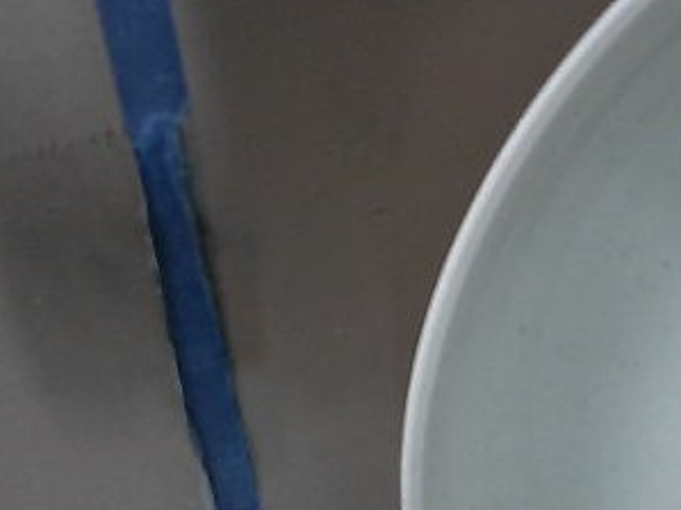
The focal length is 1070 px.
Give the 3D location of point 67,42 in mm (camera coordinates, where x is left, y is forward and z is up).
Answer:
(39, 158, 30)

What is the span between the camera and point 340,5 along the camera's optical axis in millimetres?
160

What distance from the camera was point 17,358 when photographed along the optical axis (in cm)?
17.5

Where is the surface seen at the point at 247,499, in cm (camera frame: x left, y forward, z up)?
(1.6, 18.9, -4.3)

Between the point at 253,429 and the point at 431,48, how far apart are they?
71 mm

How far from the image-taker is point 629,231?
179mm

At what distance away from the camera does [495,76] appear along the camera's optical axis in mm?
166

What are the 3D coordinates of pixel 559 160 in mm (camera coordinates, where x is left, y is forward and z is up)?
(-36, 172, 15)

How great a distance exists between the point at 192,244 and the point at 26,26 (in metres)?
0.04

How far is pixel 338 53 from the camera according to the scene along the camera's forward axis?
6.41 inches

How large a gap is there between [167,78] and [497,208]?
5.5 cm

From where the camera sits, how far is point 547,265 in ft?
0.59

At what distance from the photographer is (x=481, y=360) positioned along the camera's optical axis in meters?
0.18

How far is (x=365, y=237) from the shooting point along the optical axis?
17.4 cm

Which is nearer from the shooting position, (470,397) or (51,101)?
(51,101)

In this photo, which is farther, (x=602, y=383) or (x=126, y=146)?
(x=602, y=383)

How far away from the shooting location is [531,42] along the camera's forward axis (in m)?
0.17

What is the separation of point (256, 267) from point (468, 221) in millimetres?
35

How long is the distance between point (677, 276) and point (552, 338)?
2.5 centimetres

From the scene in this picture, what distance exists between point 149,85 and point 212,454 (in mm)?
64
